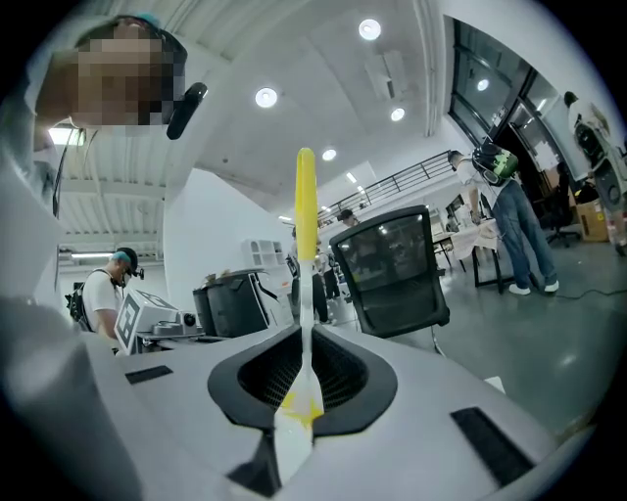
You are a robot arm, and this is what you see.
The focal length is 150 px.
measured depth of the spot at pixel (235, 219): 279.9 centimetres
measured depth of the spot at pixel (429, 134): 382.4 centimetres
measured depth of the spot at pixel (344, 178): 578.7 centimetres
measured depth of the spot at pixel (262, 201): 581.3 centimetres
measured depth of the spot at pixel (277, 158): 473.9 centimetres
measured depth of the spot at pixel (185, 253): 172.6 centimetres
